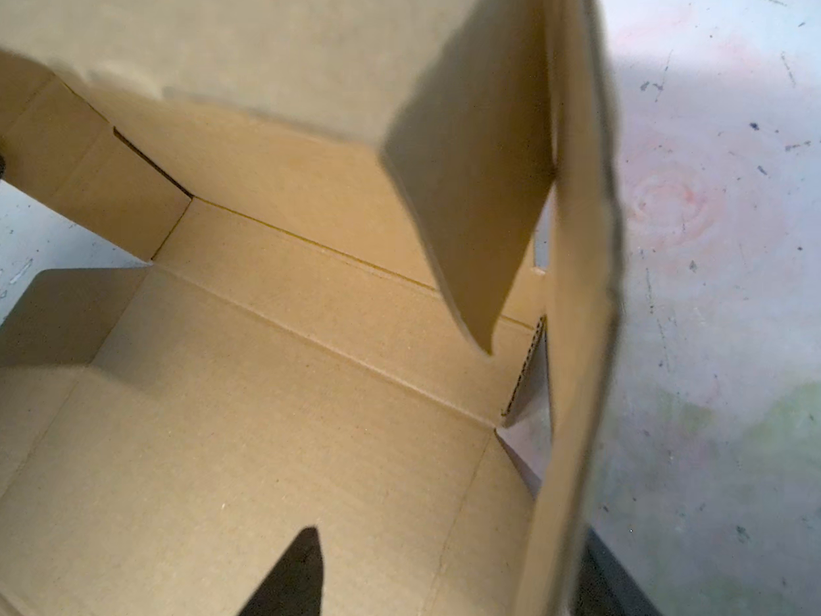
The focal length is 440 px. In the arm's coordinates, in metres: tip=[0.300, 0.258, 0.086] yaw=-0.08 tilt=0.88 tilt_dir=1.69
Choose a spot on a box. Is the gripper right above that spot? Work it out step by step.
Box: at (297, 87)
Where the gripper would land: (480, 524)
Offset right in the picture ≈ 0.003 m
Offset up in the picture ≈ 0.044 m
Picture right, in the arm's axes = (cos(yaw), sin(yaw)) = (cos(-0.08), sin(-0.08)) = (0.997, -0.080)
Picture up, in the arm's axes = (-sin(yaw), cos(yaw)) = (0.080, 0.997)
Move = offset right * picture right + offset up * picture up = 0.003 * (0.997, -0.080) + 0.044 * (0.080, 0.997) = (0.007, 0.044) m
Target = tip + move = (0.300, 0.258) + (0.007, 0.044) = (0.307, 0.302) m
Length of the move = sqrt(0.007^2 + 0.044^2) = 0.045 m
Lined up (within 0.02 m)? 0.045 >= 0.02, so no
